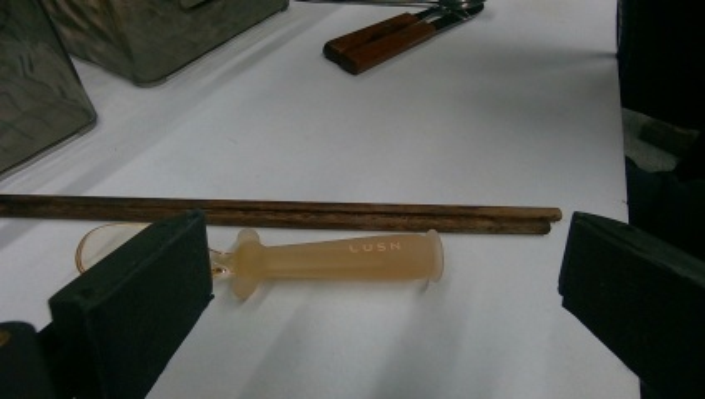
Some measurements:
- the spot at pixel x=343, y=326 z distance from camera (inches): 5.3
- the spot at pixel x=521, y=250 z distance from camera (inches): 6.6
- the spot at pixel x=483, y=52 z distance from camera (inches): 11.4
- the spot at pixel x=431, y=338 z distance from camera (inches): 5.3
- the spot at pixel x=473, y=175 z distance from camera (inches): 7.7
